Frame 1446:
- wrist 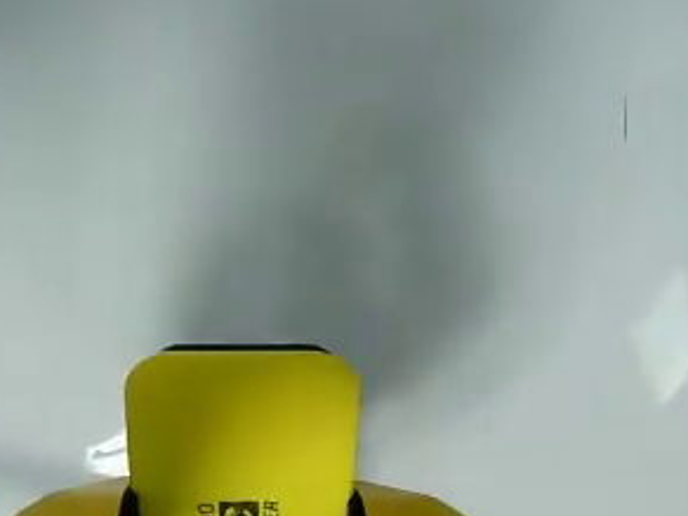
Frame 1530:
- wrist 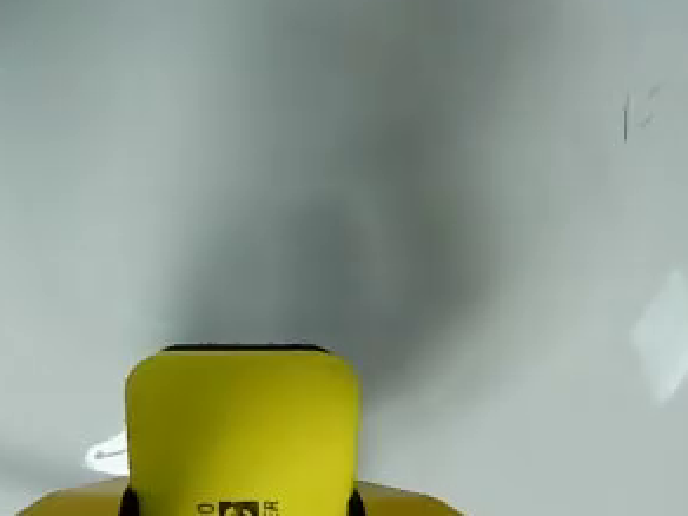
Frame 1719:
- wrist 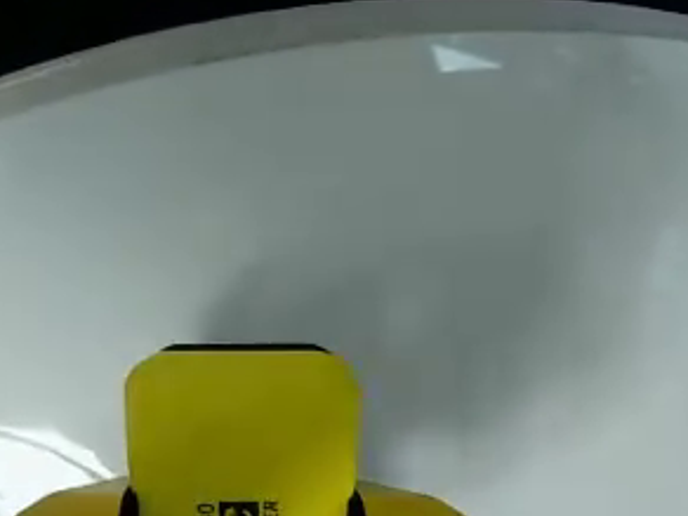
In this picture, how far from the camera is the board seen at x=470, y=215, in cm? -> 16.3 cm
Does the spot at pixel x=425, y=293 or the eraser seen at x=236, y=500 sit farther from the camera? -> the spot at pixel x=425, y=293
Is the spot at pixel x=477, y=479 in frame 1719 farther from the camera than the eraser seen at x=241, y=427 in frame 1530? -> yes
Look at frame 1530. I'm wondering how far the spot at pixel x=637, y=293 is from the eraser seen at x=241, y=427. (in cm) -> 17.7 cm
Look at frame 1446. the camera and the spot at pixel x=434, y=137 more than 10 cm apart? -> yes
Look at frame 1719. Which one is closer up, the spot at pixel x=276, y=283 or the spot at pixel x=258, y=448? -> the spot at pixel x=258, y=448
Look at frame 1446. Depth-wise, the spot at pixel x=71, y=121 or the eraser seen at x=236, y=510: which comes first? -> the eraser seen at x=236, y=510
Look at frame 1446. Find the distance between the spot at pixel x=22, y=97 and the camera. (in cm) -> 14.5 cm
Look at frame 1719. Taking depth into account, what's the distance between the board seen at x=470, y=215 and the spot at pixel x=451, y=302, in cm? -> 2.9 cm
